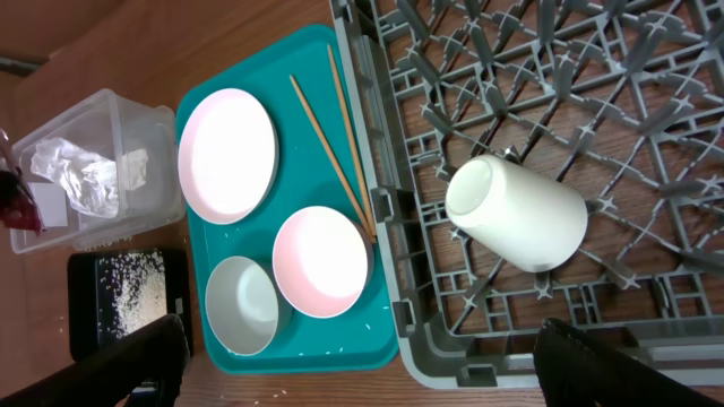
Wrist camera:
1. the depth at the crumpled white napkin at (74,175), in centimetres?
58.9cm
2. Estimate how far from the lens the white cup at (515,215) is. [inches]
9.9in
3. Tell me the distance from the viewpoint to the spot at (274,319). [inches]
18.8in
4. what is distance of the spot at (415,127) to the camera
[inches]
15.5in
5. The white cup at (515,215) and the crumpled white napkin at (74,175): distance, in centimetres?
66.3cm
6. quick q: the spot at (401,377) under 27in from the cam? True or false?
True
